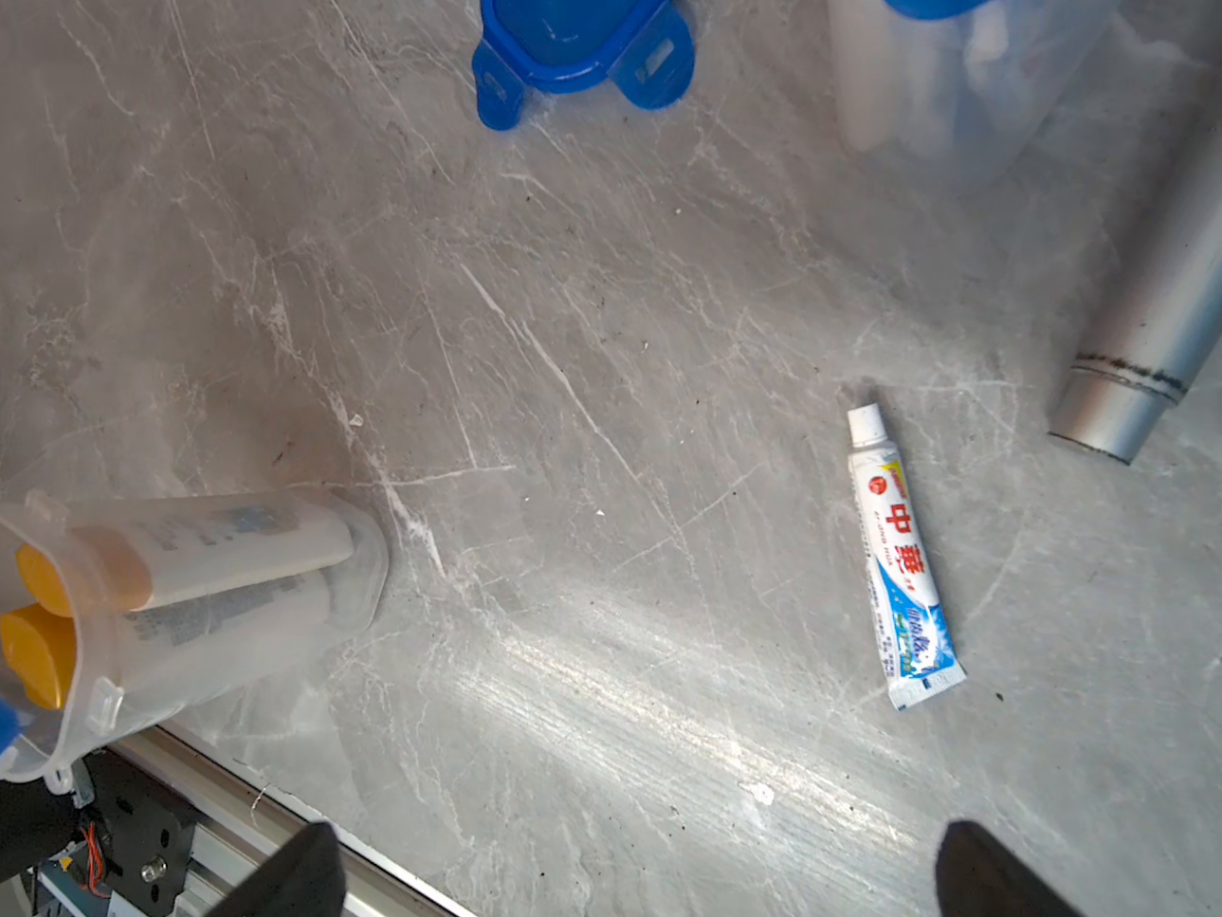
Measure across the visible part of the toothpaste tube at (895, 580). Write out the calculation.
Actual size ≈ 9.9 cm
Edges: (849, 425), (930, 696)
Apparent size = √((930 − 849)² + (696 − 425)²) = 283 px
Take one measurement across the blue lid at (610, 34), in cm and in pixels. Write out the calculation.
Actual size ≈ 8.9 cm
Edges: (483, 34), (689, 34)
Apparent size = 689 − 483 = 206 px
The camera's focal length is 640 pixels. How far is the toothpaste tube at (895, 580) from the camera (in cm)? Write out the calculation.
Depth = focal length × actual size / apparent size = 640 × 9.9 / 283 = 22.4 cm
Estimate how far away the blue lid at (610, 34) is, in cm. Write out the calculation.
Depth = focal length × actual size / apparent size = 640 × 8.9 / 206 = 27.7 cm
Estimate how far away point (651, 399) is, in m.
0.271
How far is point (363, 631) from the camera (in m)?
0.324
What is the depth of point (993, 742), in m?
0.238
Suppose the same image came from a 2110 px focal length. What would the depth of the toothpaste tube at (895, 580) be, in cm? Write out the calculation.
Depth = focal length × actual size / apparent size = 2110 × 9.9 / 283 = 73.8 cm
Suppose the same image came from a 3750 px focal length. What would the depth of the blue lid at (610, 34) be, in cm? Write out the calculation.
Depth = focal length × actual size / apparent size = 3750 × 8.9 / 206 = 162.0 cm
